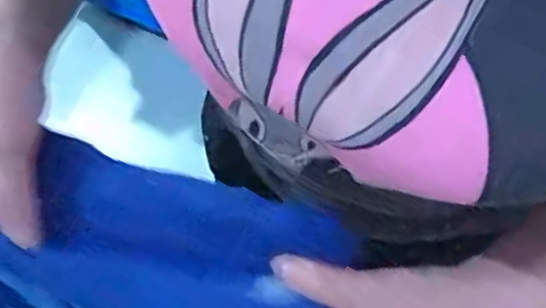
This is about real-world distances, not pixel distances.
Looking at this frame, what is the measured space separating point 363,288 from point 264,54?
6.65 inches

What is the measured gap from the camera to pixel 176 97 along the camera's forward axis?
156.9 cm

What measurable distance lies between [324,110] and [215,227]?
0.487 feet

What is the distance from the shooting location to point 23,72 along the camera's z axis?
0.34 metres

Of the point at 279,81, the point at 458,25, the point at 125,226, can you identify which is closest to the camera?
the point at 458,25

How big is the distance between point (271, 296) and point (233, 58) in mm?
148

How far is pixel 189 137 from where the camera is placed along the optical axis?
1.61 meters

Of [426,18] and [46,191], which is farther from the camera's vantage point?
[46,191]

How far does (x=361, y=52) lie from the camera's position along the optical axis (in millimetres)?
206

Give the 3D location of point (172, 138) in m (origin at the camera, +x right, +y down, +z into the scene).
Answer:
(-0.285, -0.041, 1.608)

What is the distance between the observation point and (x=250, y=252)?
335 millimetres

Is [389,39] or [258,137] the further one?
[258,137]

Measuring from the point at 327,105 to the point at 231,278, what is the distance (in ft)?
0.47

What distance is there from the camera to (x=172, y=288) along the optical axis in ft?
1.04

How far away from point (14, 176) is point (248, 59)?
172mm

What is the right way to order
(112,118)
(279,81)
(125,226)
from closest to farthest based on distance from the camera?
(279,81)
(125,226)
(112,118)

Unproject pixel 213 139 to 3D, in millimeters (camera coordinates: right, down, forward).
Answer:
(-70, -16, 672)

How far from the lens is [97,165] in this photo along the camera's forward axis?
0.35m

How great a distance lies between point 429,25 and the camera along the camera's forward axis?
0.19m

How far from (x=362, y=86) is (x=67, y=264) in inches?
7.73

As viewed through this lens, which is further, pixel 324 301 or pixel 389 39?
pixel 324 301

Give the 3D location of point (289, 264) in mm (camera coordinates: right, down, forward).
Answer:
(10, 66, 330)

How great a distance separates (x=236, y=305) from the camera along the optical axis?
0.31 metres
